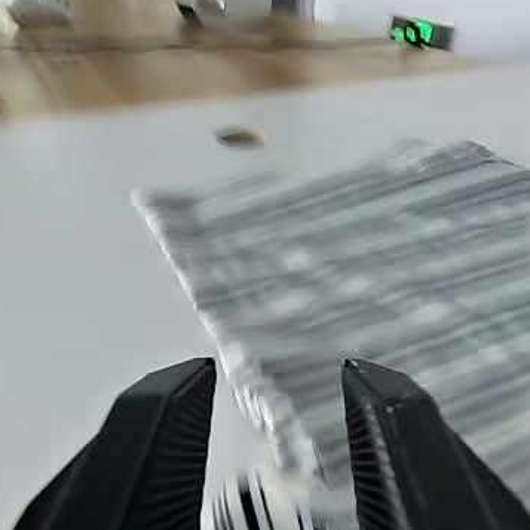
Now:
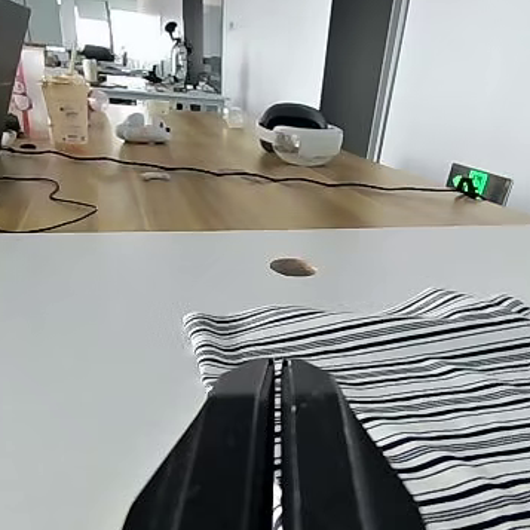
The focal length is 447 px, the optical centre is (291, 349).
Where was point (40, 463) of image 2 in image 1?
[16, 361]
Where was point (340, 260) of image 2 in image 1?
[290, 126]
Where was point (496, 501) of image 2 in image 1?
[476, 327]
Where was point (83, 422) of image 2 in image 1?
[51, 317]
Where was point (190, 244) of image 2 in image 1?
[121, 127]
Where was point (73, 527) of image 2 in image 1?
[68, 411]
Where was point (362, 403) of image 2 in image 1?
[337, 261]
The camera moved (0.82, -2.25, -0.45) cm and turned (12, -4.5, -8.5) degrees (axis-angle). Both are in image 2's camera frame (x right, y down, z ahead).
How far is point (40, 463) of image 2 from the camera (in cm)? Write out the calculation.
Same point in image 1: (16, 361)
Lens distortion: small
Corrected for the turn = (16, 361) rotated by (-12, 4.5, 8.5) degrees = (52, 416)
Disparity in y = 416 − 463 = -47 px
Pixels from centre = 416 − 349 = 67 px
Depth = (focal length × move down − pixels from centre × move ahead) / disparity = (447 × (-2.25) − 67 × (-0.45)) / (-47) = (-1005.75 − (-30.15)) / (-47) = -975.6 / (-47) = 20.8 cm
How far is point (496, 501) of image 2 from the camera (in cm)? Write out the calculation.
Same point in image 1: (476, 327)
Lens distortion: small
Corrected for the turn = (476, 327) rotated by (-12, 4.5, 8.5) degrees = (517, 454)
Disparity in y = 454 − 501 = -47 px
Pixels from centre = 454 − 349 = 105 px
Depth = (focal length × move down − pixels from centre × move ahead) / disparity = (447 × (-2.25) − 105 × (-0.45)) / (-47) = (-1005.75 − (-47.25)) / (-47) = -958.5 / (-47) = 20.4 cm
